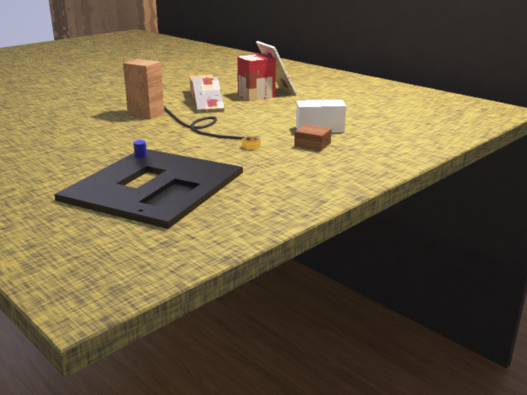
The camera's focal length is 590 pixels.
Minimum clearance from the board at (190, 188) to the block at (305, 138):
13.5cm
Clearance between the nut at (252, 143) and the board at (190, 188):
8.6cm
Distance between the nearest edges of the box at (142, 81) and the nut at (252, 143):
22.2cm
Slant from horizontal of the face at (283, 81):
62°
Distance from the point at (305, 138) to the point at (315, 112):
8.1cm
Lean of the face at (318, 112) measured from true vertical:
0°
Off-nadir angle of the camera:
65°
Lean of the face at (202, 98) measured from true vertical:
66°
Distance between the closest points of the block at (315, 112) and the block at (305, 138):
2.9cm
